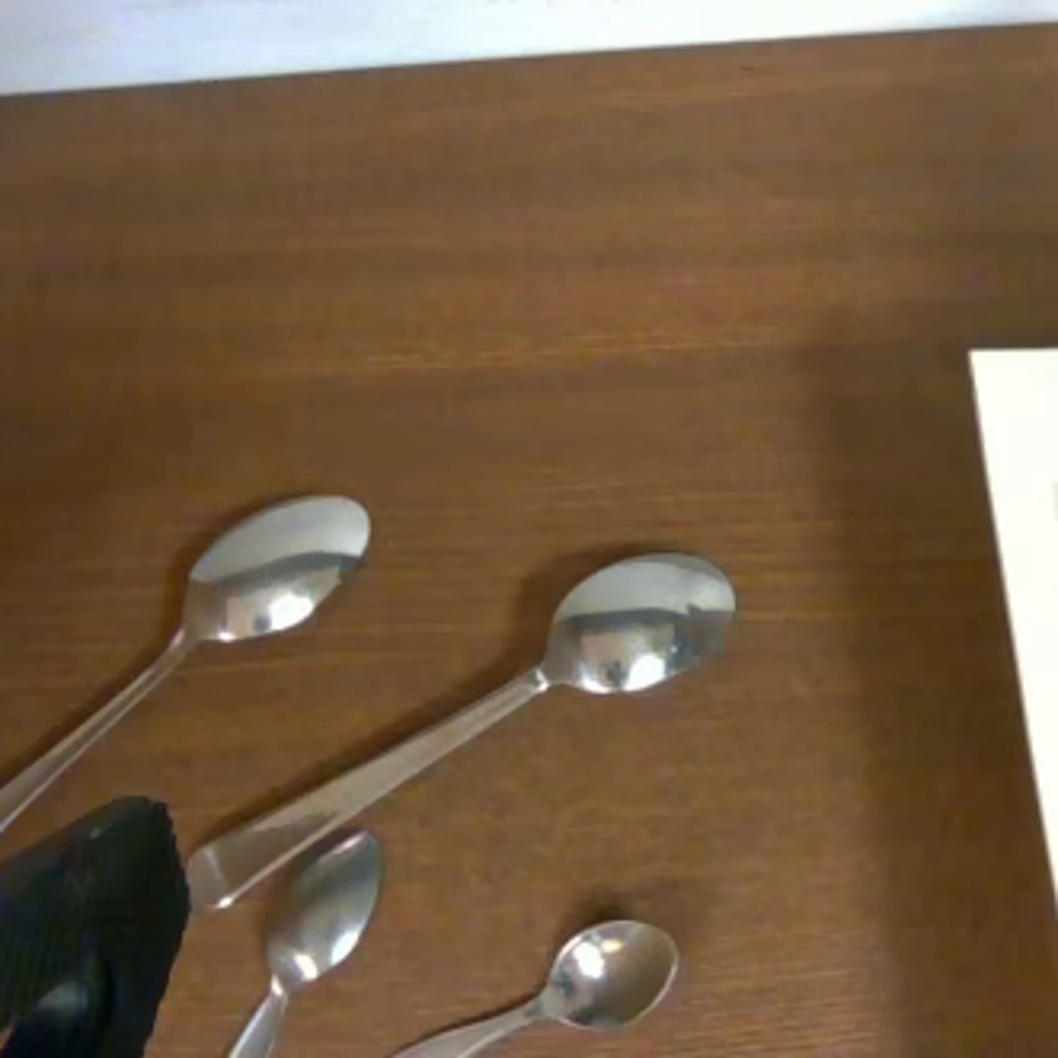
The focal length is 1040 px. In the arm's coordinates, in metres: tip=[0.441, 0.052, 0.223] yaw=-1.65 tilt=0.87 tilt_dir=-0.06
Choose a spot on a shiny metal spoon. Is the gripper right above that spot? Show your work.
Shiny metal spoon: pixel (330, 899)
Going straight down, the gripper lands at: (691, 914)
Gap right in the image ≈ -0.107 m
Gap up in the image ≈ 0.003 m
Image right, in the arm's axes = (cos(yaw), sin(yaw)) = (cos(-1.65), sin(-1.65)) = (-0.079, -0.997)
Image up, in the arm's axes = (-sin(yaw), cos(yaw)) = (0.997, -0.079)
Move = gap right × image right + gap up × image up = -0.107 × (-0.079, -0.997) + 0.003 × (0.997, -0.079) = (0.011, 0.106) m
New position = tip + move = (0.441, 0.052) + (0.011, 0.106) = (0.452, 0.158) m
Distance to move = √(0.011² + 0.106²) = 0.107 m
Lined up (within 0.02 m)? 0.107 ≥ 0.02, so no
